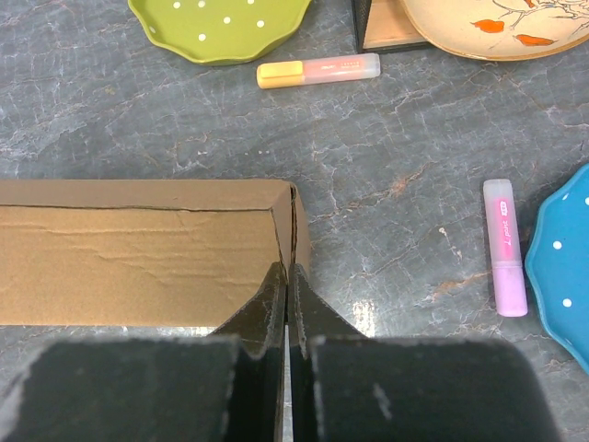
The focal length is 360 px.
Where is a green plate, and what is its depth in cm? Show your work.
Location: (205, 31)
Opposite edges: (145, 32), (294, 32)
Span in pixels = 294 - 145 = 149 px
True span ~ 14.7 cm
Depth = focal length * true span / span in pixels = 360 * 14.7 / 149 = 35.5 cm
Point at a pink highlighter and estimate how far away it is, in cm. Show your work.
Location: (510, 299)
Opposite edges: (497, 180), (512, 316)
Span in pixels = sqrt((512 - 497)**2 + (316 - 180)**2) = 137 px
True span ~ 11.7 cm
Depth = focal length * true span / span in pixels = 360 * 11.7 / 137 = 30.7 cm
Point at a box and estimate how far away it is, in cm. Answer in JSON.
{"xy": [383, 28], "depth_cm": 34.1}
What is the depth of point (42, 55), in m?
0.384
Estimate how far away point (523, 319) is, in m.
0.310
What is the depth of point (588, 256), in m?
0.303
